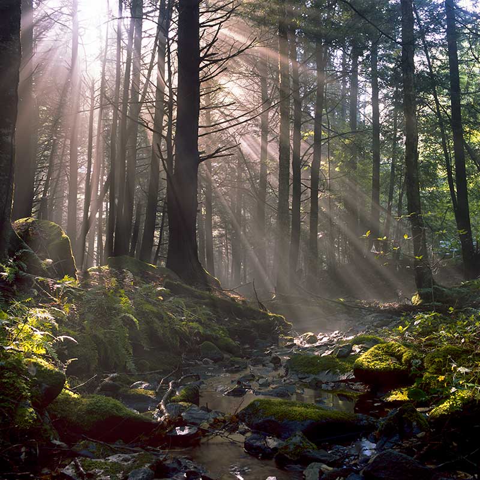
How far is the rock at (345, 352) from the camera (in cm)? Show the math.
Edge pixels: (335, 351), (352, 351)
Real size ≈ 25.5 cm
Apparent size = 352 - 335 = 17 px
Focal length ≈ 440 px
Distance from the camera = focal length * real size / apparent size = 440 * 25.5 / 17 = 660.0 cm
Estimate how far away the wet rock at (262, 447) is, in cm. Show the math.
Edge pixels: (243, 442), (277, 451)
Real size ≈ 28.7 cm
Apparent size = sqrt((277 - 243)^2 + (451 - 442)^2) = 35 px
Distance from the camera = focal length * real size / apparent size = 440 * 28.7 / 35 = 360.8 cm
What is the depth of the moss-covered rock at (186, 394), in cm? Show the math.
Edge pixels: (172, 397), (200, 397)
Real size ≈ 29.7 cm
Apparent size = 200 - 172 = 28 px
Distance from the camera = focal length * real size / apparent size = 440 * 29.7 / 28 = 466.7 cm
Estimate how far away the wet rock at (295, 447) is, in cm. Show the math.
Edge pixels: (276, 464), (307, 439)
Real size ≈ 31.2 cm
Apparent size = sqrt((307 - 276)^2 + (464 - 439)^2) = 40 px
Distance from the camera = focal length * real size / apparent size = 440 * 31.2 / 40 = 343.2 cm
